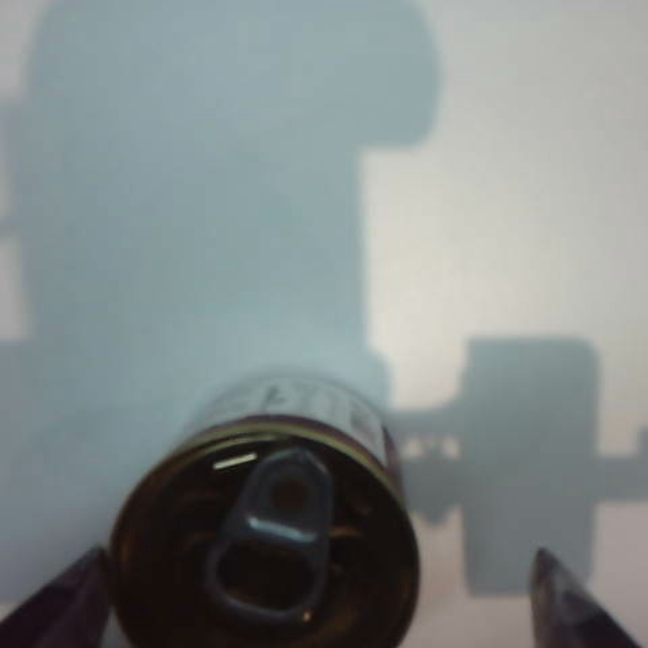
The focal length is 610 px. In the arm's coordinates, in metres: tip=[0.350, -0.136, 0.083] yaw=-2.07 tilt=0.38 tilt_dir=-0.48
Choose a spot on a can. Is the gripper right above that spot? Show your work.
Can: at (266, 533)
Going straight down, the gripper lands at: (323, 548)
Error right in the picture ~ -0.009 m
Error up in the picture ~ 0.003 m
Picture right, in the arm's axes = (cos(yaw), sin(yaw)) = (cos(-2.07), sin(-2.07)) = (-0.479, -0.878)
Picture up, in the arm's axes = (-sin(yaw), cos(yaw)) = (0.878, -0.479)
Move = error right * picture right + error up * picture up = -0.009 * (-0.479, -0.878) + 0.003 * (0.878, -0.479) = (0.007, 0.006) m
Goal = tip + move = (0.350, -0.136) + (0.007, 0.006) = (0.357, -0.130) m
Distance to move = sqrt(0.007**2 + 0.006**2) = 0.009 m
Lined up (within 0.02 m)? 0.009 < 0.02, so yes
